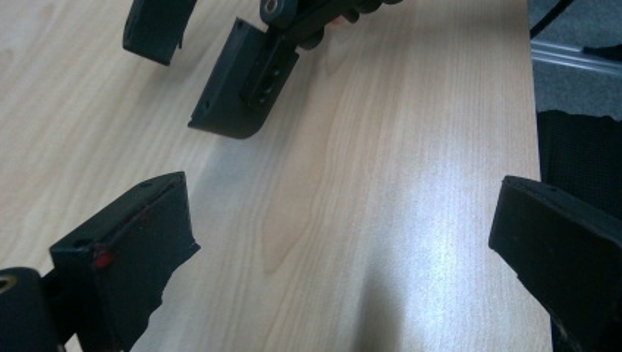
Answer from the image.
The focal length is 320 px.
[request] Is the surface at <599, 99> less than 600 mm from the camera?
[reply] Nope
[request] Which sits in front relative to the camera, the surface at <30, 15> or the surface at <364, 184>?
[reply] The surface at <364, 184> is in front.
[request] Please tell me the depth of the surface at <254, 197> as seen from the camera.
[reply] About 168 mm from the camera.
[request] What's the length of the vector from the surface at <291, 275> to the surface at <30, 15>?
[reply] ~276 mm
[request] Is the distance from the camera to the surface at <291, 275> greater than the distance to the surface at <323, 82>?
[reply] Nope
